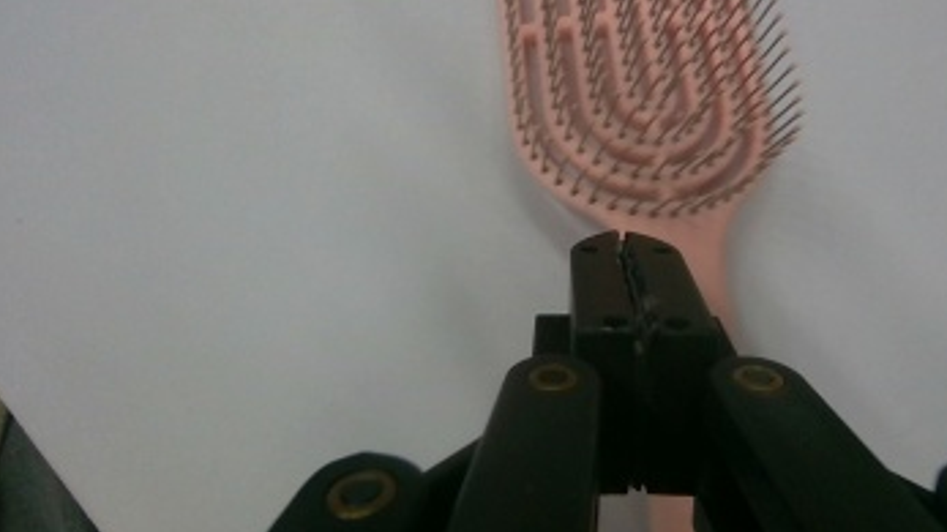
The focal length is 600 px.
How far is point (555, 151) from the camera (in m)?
0.151
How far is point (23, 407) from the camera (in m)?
0.138
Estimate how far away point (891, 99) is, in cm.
17.3
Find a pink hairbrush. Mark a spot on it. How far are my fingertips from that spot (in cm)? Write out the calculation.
Where the fingertips would meet: pixel (608, 287), depth: about 11.2 cm
Pink hairbrush: pixel (648, 77), depth: about 15.8 cm
Ahead = object depth - fingertip depth = 15.8 - 11.2 = 4.6 cm
Right of the fingertips: about 1.4 cm
Down from the fingertips: about -5.3 cm
Total distance = sqrt(ahead^2 + right^2 + down^2) = sqrt(4.6^2 + 1.4^2 + (-5.3)^2) = 7.2 cm
